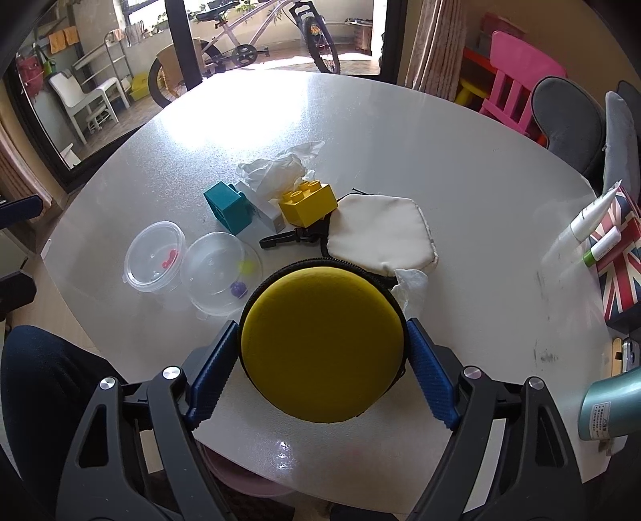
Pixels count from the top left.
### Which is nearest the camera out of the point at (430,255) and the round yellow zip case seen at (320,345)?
the round yellow zip case seen at (320,345)

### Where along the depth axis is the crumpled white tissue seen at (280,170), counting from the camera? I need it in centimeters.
approximately 18.2 cm

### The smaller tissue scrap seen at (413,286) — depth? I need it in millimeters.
approximately 134 mm

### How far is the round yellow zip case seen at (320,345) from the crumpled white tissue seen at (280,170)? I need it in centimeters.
approximately 13.9 cm

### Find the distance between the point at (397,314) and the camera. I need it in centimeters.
approximately 10.0 cm

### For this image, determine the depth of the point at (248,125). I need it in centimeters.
approximately 27.9 cm

